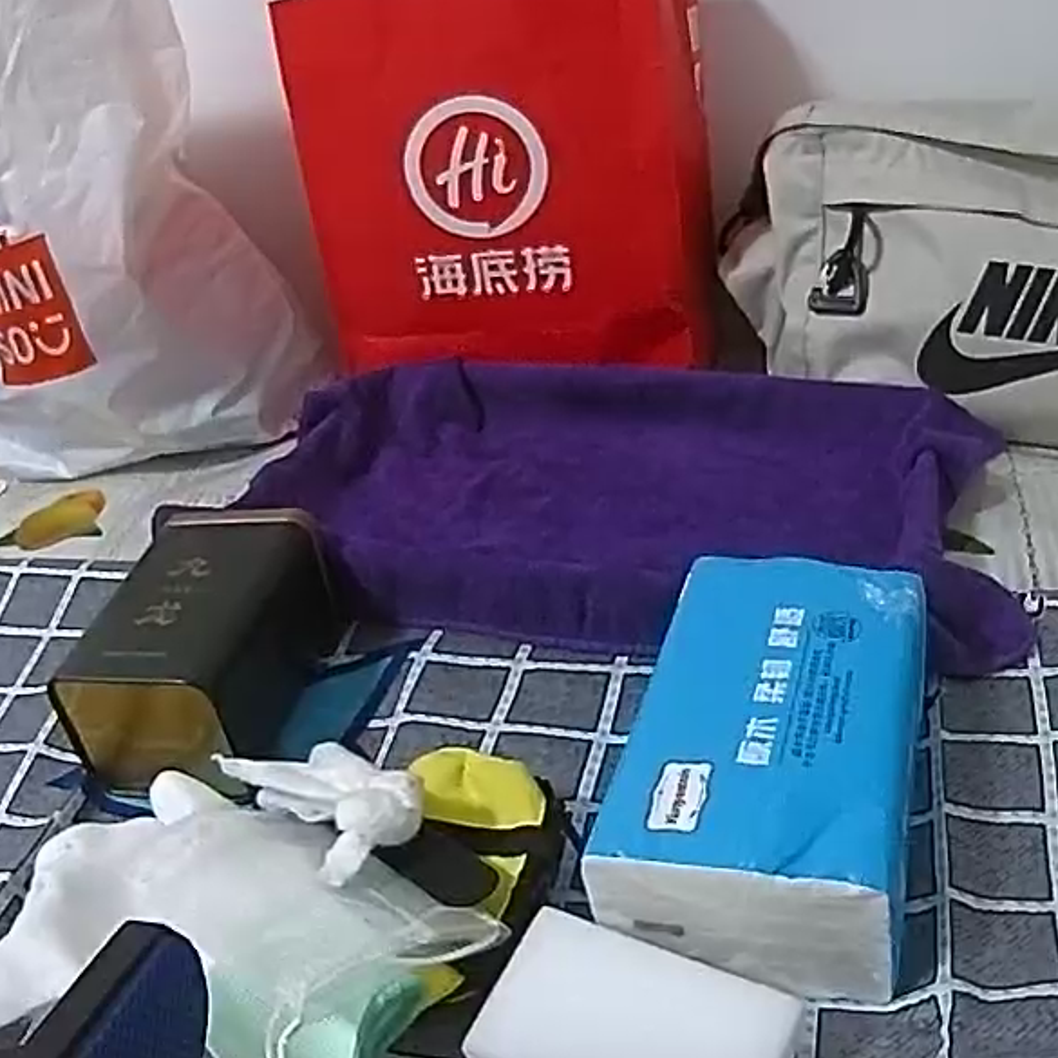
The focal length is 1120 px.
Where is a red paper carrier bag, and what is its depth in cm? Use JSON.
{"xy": [500, 131], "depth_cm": 57.3}
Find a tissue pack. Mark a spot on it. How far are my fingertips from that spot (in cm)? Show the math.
Where the fingertips would meet: pixel (689, 921), depth: about 12.9 cm
Tissue pack: pixel (751, 823), depth: about 31.0 cm
Forward = object depth - fingertip depth = 31.0 - 12.9 = 18.1 cm
Right of the fingertips: about 1.9 cm
Down from the fingertips: about 2.2 cm
Distance = sqrt(forward^2 + right^2 + down^2) = sqrt(18.1^2 + 1.9^2 + 2.2^2) = 18.3 cm
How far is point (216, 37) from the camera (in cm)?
65.3
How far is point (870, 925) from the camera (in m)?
0.299
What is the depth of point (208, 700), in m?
0.381
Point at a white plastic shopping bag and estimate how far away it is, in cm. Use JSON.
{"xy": [109, 317], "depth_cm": 56.7}
